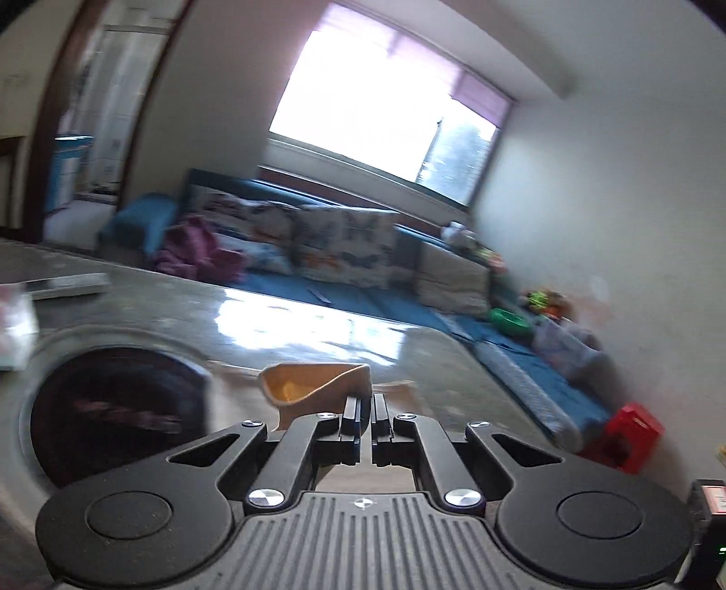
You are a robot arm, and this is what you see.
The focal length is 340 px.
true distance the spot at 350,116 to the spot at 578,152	6 feet
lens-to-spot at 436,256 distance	7 feet
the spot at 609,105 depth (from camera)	5 feet
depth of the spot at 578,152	7 feet
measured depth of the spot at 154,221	4 feet
